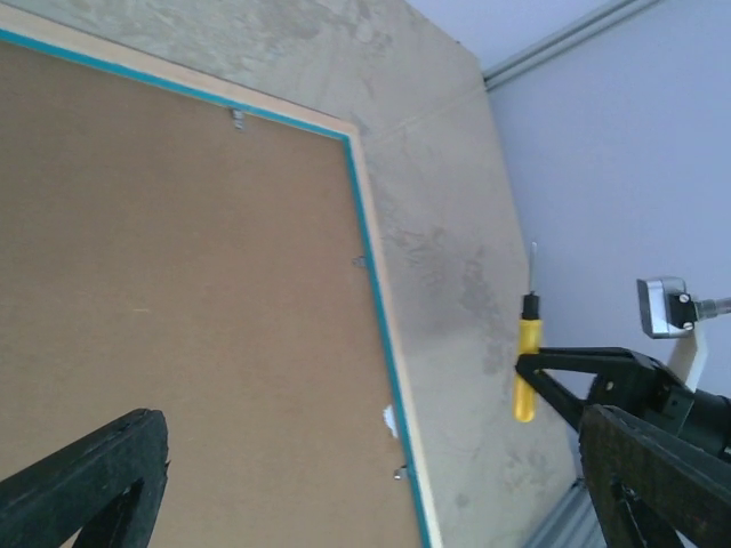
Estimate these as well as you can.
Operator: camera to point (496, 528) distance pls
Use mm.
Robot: 470
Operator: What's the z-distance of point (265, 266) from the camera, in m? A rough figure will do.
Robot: 0.31
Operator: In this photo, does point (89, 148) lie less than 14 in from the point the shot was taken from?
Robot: Yes
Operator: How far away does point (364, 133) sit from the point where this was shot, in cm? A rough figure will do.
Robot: 46
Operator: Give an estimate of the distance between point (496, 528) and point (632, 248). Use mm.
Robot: 463
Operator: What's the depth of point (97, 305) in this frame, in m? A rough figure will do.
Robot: 0.22
